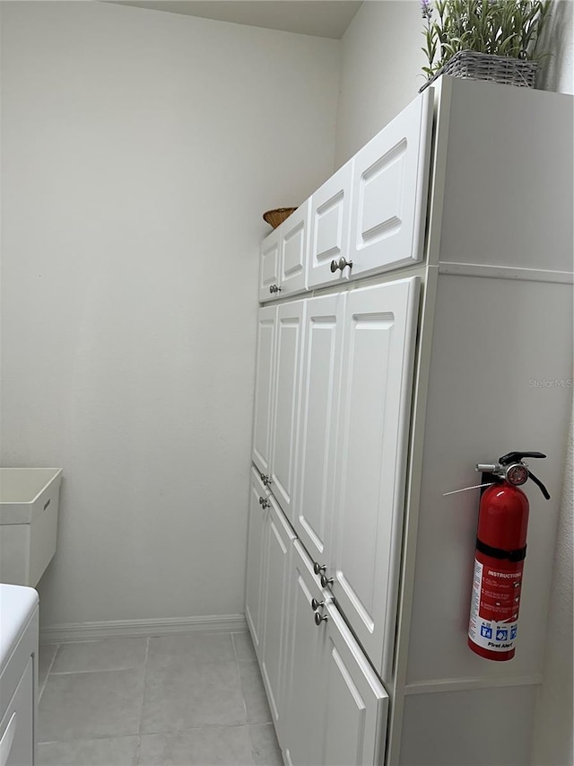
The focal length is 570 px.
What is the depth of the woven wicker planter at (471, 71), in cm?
108.1
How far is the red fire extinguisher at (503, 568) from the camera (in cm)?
100.5
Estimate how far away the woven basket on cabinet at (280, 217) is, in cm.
229.5
